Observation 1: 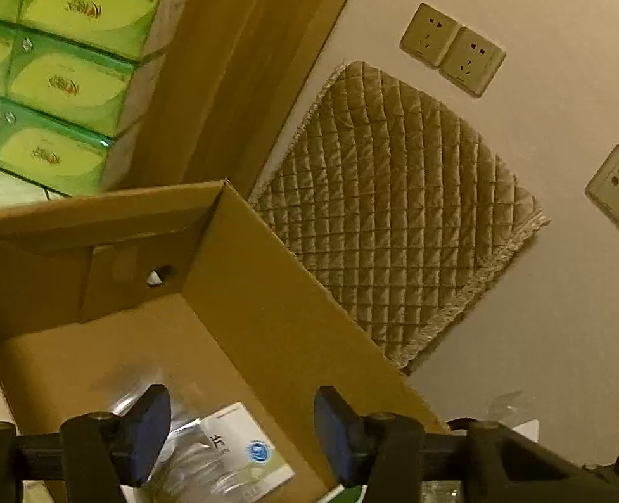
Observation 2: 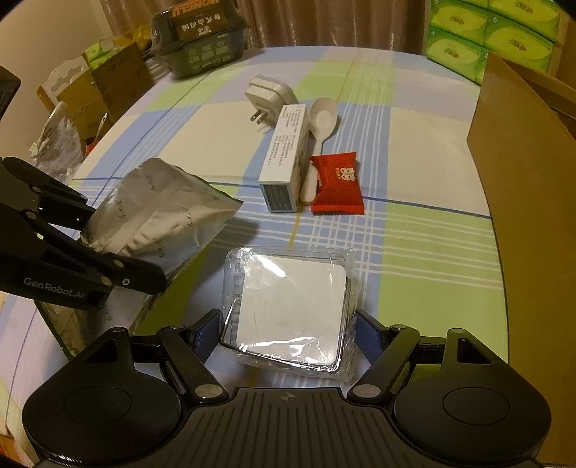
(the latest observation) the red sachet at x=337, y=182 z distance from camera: 22.8 centimeters
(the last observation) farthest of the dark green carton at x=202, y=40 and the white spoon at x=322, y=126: the dark green carton
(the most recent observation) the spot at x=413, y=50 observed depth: 98.2 centimeters
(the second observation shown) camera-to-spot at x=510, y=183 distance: 16.4 centimeters
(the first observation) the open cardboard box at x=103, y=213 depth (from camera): 29.0 centimeters
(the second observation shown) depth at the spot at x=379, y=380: 6.1 centimeters
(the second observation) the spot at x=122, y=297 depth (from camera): 14.8 centimeters
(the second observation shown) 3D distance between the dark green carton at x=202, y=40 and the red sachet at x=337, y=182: 44.6 centimeters
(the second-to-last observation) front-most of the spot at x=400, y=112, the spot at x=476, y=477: the spot at x=476, y=477
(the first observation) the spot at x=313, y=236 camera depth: 82.2 centimeters
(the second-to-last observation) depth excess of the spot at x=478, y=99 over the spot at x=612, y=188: 11.3 centimeters
